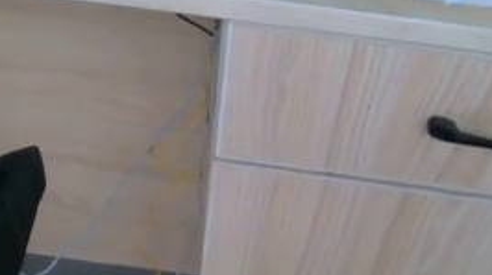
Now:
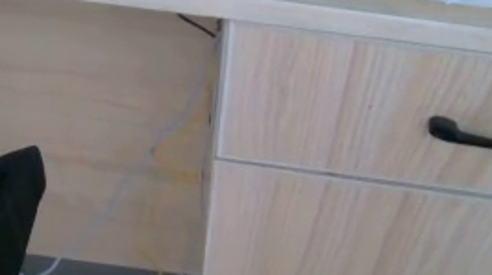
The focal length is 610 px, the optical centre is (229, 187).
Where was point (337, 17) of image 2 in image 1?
[336, 17]
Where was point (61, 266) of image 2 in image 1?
[60, 266]
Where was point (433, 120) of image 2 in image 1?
[432, 120]
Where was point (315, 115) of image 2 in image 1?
[314, 115]
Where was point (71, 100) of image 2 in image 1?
[69, 99]
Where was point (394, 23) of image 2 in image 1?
[394, 22]
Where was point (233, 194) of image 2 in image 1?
[232, 194]
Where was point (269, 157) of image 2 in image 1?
[267, 157]
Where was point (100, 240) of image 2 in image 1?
[99, 240]
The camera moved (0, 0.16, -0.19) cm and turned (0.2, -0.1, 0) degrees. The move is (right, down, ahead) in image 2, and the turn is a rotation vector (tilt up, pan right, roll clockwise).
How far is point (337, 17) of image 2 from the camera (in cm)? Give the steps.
Match in image 1: (336, 17)
Lens distortion: small
Without the rotation = (336, 17) rotated by (-0.2, 0.1, 0) degrees = (337, 19)
Parallax in y = 19 − 17 = 2 px, too small to triangulate
Depth by eye ≈ 39.6 cm
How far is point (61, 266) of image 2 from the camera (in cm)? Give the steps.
Match in image 1: (60, 266)
Lens distortion: small
Without the rotation = (60, 266) rotated by (-0.2, 0.1, 0) degrees = (61, 268)
Parallax in y = 268 − 266 = 2 px, too small to triangulate
Depth by eye ≈ 128.1 cm
